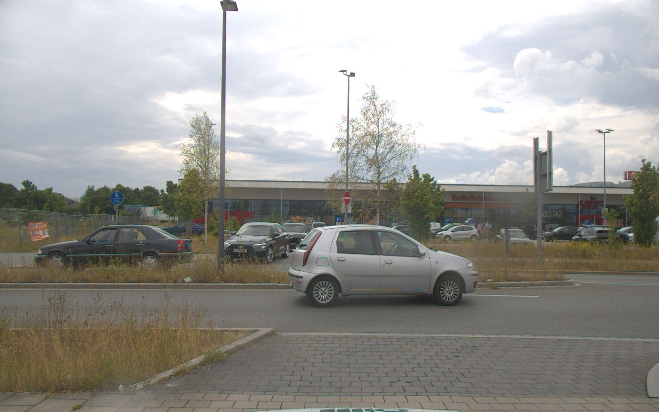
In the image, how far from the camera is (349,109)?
3411 cm

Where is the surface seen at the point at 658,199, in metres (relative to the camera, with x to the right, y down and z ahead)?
(15.85, -0.13, 27.17)

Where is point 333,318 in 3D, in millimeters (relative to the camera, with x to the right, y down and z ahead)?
(-28, 1873, 9396)

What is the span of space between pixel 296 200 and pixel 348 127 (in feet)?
129

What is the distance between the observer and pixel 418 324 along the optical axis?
8769 mm

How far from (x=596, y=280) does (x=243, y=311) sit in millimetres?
10793

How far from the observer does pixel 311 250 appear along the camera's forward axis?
1026 cm

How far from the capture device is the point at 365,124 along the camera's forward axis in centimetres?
2799

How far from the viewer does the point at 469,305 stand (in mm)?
10684

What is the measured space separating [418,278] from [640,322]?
3.79 m

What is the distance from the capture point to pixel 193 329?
23.5 feet

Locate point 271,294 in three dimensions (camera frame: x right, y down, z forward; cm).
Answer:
(-134, 185, 1165)

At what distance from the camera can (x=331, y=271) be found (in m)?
10.3

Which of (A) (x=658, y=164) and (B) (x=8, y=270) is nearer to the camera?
(B) (x=8, y=270)

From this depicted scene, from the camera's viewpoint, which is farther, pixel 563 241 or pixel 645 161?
pixel 645 161

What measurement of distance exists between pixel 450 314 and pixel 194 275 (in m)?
6.23

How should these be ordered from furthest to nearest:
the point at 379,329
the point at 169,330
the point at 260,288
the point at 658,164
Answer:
the point at 658,164 > the point at 260,288 > the point at 379,329 > the point at 169,330

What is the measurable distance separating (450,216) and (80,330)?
63.4m

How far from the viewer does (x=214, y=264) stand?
44.3 feet

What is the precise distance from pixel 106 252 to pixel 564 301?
12.4 metres

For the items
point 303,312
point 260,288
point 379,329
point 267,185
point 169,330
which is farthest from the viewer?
point 267,185

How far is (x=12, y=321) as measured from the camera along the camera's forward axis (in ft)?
24.3

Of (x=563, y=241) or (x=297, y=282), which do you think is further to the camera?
(x=563, y=241)
